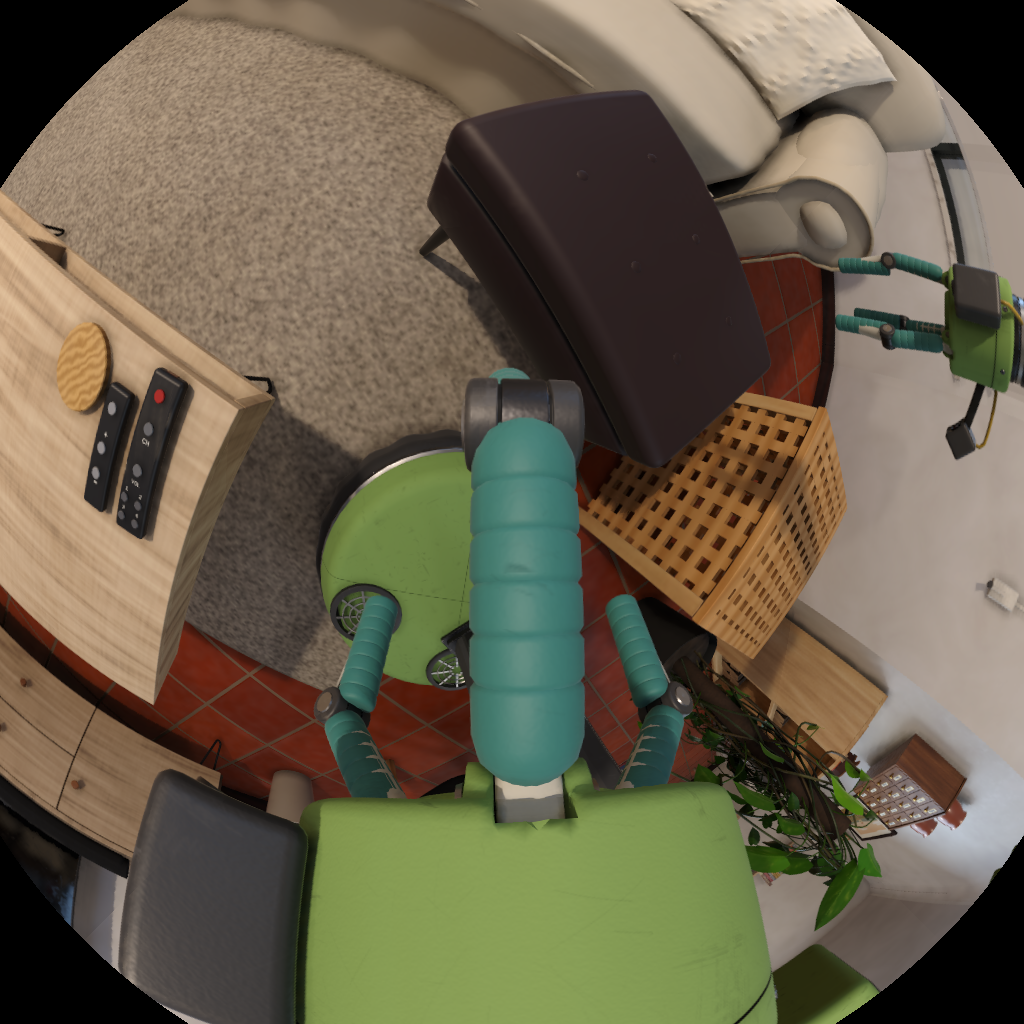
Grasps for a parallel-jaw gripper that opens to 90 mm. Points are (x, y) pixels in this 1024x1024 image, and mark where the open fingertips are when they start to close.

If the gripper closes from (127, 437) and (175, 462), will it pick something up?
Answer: Yes

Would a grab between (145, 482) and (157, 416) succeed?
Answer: No

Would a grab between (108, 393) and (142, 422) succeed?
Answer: No

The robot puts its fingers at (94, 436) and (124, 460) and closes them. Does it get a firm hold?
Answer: Yes

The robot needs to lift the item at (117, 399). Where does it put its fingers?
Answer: [[92, 436], [124, 468]]

